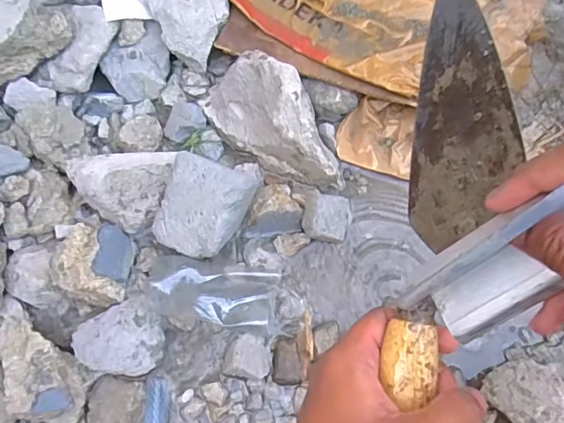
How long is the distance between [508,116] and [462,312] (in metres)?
0.103

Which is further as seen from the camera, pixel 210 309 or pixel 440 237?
pixel 210 309

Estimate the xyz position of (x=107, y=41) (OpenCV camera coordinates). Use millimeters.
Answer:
(-207, -202, 582)

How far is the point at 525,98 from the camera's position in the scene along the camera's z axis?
0.561 m

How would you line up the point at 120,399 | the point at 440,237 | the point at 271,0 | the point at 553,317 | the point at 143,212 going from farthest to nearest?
the point at 271,0
the point at 143,212
the point at 120,399
the point at 440,237
the point at 553,317

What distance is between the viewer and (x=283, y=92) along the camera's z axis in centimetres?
50.5

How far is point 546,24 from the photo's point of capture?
22.14 inches

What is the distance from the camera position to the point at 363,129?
1.885 ft

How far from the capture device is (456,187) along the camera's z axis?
27.3 centimetres

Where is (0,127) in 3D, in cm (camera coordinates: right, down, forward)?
(-33.4, -9.9, 58.9)

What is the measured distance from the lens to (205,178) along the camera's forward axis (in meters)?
0.498

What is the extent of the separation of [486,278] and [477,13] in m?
0.142

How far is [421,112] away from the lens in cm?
29.6

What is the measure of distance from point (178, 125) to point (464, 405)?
464 millimetres

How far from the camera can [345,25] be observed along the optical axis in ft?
1.878

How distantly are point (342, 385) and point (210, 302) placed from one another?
0.295 m

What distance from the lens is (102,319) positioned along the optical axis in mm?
507

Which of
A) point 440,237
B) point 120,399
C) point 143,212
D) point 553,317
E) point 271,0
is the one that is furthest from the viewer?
point 271,0

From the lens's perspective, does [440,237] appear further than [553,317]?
Yes

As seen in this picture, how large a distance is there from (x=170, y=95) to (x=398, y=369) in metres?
0.471

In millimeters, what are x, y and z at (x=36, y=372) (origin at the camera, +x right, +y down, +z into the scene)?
(-233, 153, 470)

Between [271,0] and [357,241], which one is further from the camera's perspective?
[271,0]

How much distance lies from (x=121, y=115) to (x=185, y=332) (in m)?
0.284
